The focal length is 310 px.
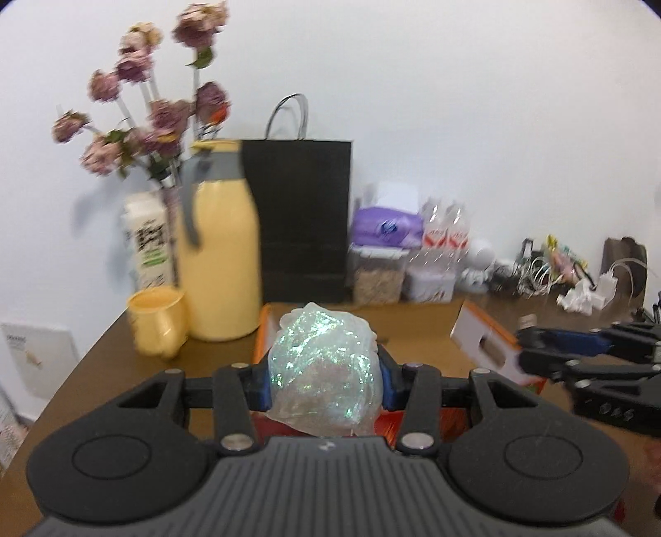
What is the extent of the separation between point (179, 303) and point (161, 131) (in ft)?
0.91

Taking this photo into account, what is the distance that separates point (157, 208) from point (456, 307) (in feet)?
1.83

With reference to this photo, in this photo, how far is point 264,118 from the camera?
0.60m

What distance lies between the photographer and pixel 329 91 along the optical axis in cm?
59.8

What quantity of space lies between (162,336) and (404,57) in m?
0.76

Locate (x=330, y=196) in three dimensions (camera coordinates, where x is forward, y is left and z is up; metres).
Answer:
(0.565, -0.003, 0.150)

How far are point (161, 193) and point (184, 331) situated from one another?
268 millimetres

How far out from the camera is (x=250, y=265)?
18.79 inches

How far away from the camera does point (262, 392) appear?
103 millimetres

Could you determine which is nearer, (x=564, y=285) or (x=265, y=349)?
(x=265, y=349)

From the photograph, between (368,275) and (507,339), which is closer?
(507,339)

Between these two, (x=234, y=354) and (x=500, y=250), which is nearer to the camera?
(x=234, y=354)

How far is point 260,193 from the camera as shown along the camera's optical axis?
56.1 centimetres

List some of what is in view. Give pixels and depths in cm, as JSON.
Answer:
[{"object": "brown bench", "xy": [103, 359], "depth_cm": 37.7}]

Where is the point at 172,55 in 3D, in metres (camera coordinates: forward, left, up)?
(0.513, 0.365, 0.516)

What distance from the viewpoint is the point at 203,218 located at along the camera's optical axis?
410 millimetres

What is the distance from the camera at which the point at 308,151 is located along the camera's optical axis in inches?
21.22

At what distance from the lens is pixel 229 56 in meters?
0.54
